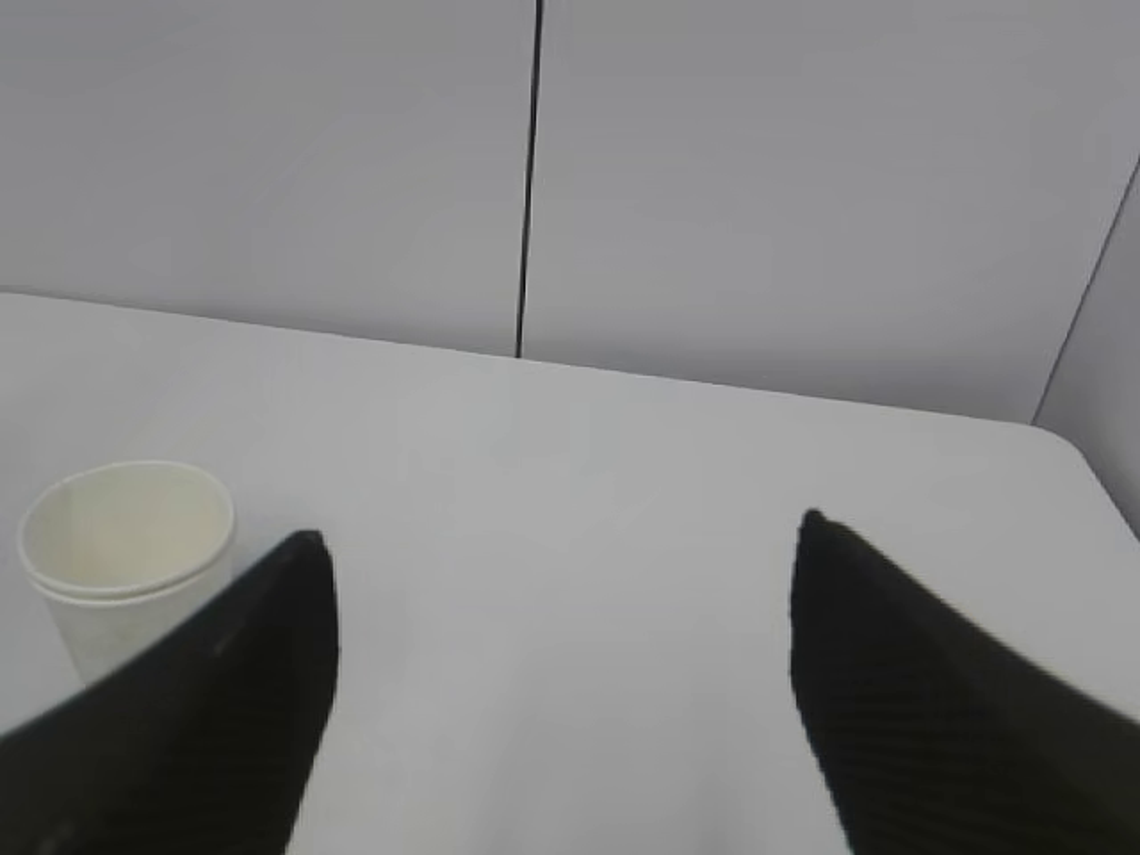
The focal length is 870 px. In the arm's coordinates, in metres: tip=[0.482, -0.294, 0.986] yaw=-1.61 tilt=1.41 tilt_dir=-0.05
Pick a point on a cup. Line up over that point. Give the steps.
Cup: at (122, 554)
Going straight down, the gripper lands: below the picture
Offset right in the picture ≈ -0.157 m
Offset up in the picture ≈ 0.177 m
Picture right, in the arm's axes = (cos(yaw), sin(yaw)) = (cos(-1.61), sin(-1.61)) = (-0.039, -0.999)
Picture up, in the arm's axes = (-sin(yaw), cos(yaw)) = (0.999, -0.039)
Move = offset right · picture right + offset up · picture up = -0.157 · (-0.039, -0.999) + 0.177 · (0.999, -0.039) = (0.183, 0.150) m
Target = tip + move = (0.482, -0.294) + (0.183, 0.150) = (0.665, -0.144) m
Distance to move = √(0.183² + 0.150²) = 0.237 m
Lined up before the move (within 0.02 m)? 0.237 ≥ 0.02, so no
